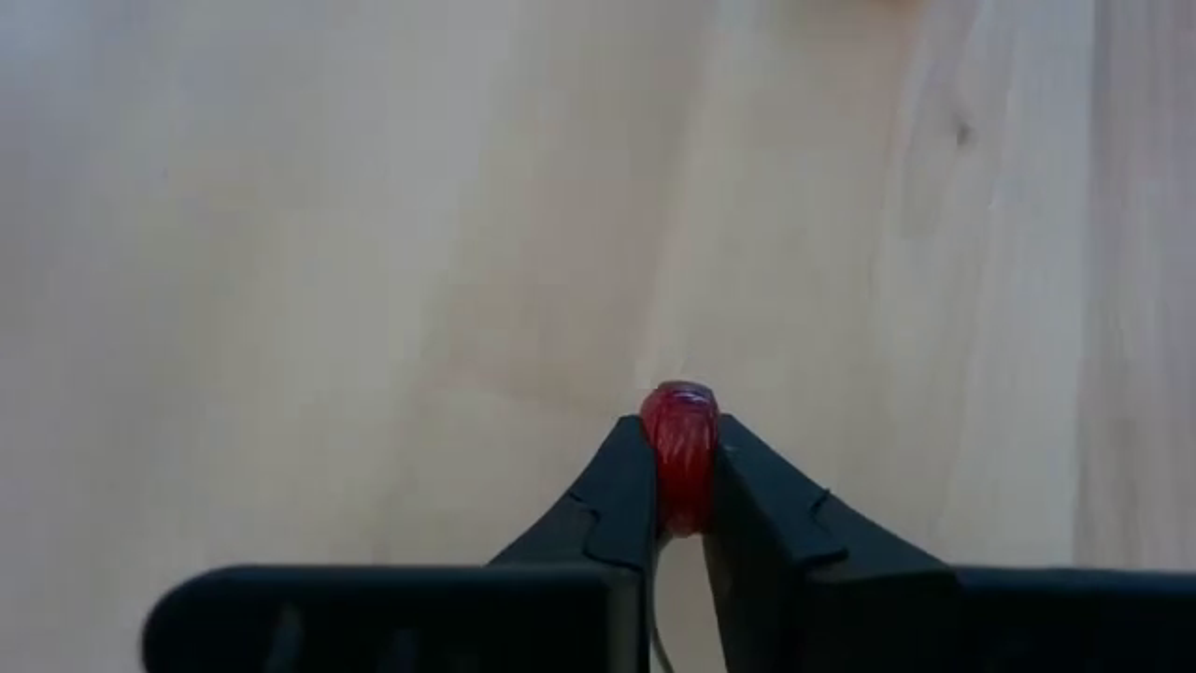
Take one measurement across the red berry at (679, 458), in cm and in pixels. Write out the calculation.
Physical size ≈ 2.5 cm
Opposite edges: (679, 382), (679, 535)
Size in pixels = 535 − 382 = 153 px
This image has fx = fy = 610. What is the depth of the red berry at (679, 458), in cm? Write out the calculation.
Depth = focal length × physical size / size in pixels = 610 × 2.5 / 153 = 10.0 cm
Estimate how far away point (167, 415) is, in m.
0.136
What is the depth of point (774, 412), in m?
0.136
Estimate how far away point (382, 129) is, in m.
0.158
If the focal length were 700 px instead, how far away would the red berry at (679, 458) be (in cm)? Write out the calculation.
Depth = focal length × physical size / size in pixels = 700 × 2.5 / 153 = 11.4 cm
